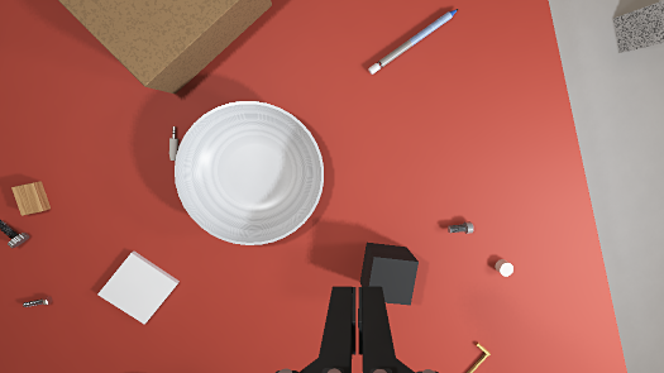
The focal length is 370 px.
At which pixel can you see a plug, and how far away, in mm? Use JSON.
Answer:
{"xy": [173, 144], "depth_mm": 428}

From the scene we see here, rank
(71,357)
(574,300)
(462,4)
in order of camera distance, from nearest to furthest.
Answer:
(462,4)
(71,357)
(574,300)

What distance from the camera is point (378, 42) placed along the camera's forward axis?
431mm

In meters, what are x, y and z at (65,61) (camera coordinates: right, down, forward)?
(-0.289, -0.137, 0.416)

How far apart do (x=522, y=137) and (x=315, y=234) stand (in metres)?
0.30

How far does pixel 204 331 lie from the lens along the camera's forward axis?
47.6 cm

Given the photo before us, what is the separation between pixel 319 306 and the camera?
480 mm

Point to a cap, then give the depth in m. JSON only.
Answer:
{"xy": [504, 267], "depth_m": 0.473}

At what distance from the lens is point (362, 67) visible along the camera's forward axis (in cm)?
43.5

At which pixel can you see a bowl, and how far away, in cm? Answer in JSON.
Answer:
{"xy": [249, 172], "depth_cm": 44.3}

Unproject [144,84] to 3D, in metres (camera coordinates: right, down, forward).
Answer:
(-0.171, -0.095, 0.348)

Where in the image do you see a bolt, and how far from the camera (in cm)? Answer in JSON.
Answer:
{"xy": [464, 228], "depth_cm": 46.2}

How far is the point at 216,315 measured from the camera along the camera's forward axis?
474mm

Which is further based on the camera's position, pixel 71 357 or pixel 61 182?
pixel 71 357

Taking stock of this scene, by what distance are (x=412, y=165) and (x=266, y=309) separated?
0.855ft

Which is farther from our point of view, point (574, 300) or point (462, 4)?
point (574, 300)

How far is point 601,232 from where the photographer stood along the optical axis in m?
1.51

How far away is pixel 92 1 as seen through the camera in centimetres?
33.4

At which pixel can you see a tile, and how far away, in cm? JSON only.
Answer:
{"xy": [138, 287], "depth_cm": 45.5}

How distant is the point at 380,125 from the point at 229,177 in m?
0.19

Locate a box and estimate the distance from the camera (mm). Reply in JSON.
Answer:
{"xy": [154, 3], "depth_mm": 337}

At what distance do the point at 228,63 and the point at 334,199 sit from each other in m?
0.20

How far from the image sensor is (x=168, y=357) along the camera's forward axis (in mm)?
478
